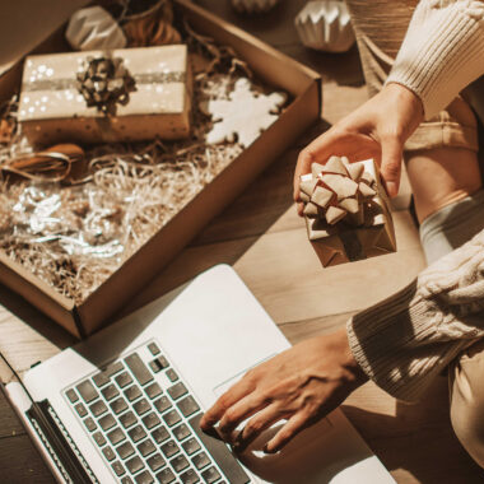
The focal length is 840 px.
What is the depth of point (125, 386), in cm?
84.2
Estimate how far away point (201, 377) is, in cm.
85.7
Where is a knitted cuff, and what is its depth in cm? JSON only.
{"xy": [400, 344], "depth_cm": 77.6}
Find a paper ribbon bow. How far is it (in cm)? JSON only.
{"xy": [340, 192], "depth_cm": 69.8}
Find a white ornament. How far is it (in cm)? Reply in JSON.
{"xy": [241, 113], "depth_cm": 104.3}
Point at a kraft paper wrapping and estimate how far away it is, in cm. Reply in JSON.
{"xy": [125, 119], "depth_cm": 98.6}
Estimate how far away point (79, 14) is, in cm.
104.3
